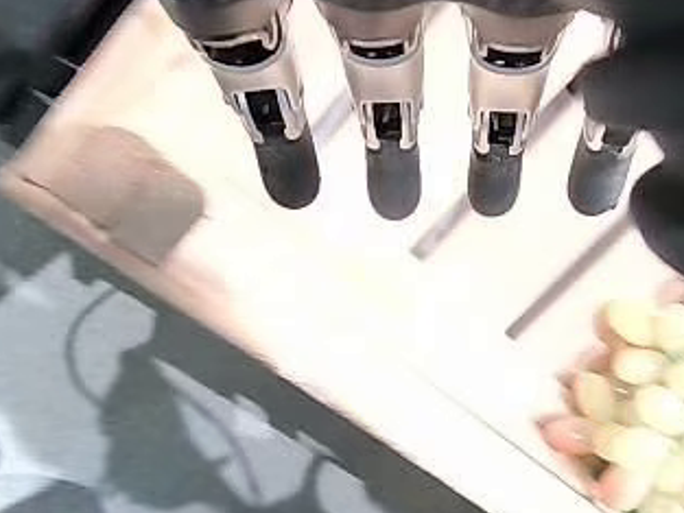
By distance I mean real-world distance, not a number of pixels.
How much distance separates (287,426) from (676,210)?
2.176 feet

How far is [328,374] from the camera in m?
0.240

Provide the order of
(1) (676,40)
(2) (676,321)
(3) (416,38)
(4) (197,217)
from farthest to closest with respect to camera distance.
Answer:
(2) (676,321) → (4) (197,217) → (3) (416,38) → (1) (676,40)

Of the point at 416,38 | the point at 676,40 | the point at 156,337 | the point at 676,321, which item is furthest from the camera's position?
the point at 156,337

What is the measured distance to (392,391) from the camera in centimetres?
25.6

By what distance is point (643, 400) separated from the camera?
1.090ft

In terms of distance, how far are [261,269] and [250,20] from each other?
14.7 centimetres

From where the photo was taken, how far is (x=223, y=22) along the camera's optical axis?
103mm

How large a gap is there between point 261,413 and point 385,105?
1.882 feet

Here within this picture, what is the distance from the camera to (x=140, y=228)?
0.208m

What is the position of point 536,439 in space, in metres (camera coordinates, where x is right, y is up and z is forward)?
(0.098, -0.094, 0.331)

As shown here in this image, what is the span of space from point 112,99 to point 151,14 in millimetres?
24

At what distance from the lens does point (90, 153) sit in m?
0.203

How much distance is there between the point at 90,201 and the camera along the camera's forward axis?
20.3 cm

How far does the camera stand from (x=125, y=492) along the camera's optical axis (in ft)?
2.030

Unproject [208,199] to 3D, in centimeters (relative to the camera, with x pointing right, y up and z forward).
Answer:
(-4.0, 1.6, 22.7)

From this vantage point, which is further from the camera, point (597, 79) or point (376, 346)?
point (376, 346)

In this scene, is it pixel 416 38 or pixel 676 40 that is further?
pixel 416 38

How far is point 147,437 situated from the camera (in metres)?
0.635

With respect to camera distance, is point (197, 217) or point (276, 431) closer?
point (197, 217)

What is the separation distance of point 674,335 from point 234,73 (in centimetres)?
30.3

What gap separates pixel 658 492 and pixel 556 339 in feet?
0.347

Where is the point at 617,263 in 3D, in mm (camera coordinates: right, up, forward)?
(148, -3, 357)
